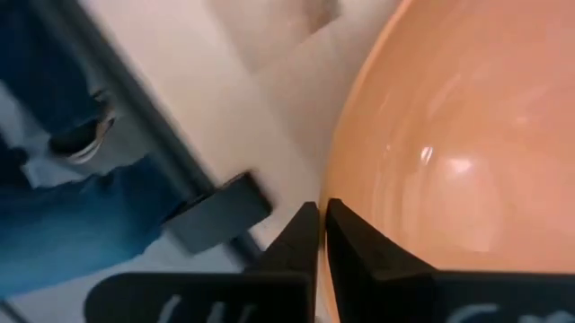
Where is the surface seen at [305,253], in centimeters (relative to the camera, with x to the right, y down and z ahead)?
(0.4, 2.0, 6.5)

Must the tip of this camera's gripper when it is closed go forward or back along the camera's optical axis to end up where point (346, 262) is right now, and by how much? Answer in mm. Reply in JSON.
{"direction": "back", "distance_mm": 38}

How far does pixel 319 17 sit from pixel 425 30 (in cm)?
4.4

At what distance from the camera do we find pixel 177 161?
15.5cm

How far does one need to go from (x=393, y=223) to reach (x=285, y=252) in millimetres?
94

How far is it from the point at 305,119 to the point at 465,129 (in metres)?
0.07

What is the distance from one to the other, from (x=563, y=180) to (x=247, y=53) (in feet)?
0.54

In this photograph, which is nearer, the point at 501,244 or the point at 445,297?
the point at 445,297

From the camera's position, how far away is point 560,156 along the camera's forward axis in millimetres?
135

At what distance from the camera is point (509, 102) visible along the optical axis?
0.13 meters

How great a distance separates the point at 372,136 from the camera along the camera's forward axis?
0.422 feet

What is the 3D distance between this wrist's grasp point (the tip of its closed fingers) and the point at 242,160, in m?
0.06

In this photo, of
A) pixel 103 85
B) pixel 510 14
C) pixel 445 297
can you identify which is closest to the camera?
pixel 445 297

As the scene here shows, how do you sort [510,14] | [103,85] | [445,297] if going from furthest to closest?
[103,85] → [510,14] → [445,297]

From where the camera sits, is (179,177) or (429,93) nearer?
(429,93)

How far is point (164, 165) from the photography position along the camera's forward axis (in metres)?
0.15

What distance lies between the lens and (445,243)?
15.1cm

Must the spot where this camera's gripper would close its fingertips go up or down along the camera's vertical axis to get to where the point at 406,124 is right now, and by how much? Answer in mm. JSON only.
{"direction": "up", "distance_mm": 36}

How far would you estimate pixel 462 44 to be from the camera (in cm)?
12.1

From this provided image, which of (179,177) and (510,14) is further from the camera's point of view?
(179,177)

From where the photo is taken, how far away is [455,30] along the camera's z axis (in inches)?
4.68

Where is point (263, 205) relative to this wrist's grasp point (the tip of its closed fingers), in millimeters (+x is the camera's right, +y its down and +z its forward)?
(-23, 4, 44)

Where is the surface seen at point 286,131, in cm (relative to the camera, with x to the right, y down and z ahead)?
(-0.1, -1.6, 14.4)

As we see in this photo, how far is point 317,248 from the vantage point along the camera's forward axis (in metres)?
0.07

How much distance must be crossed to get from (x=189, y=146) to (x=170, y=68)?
39mm

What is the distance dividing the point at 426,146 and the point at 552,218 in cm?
7.8

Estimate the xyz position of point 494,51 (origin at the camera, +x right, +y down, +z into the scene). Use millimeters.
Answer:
(87, -47, 121)
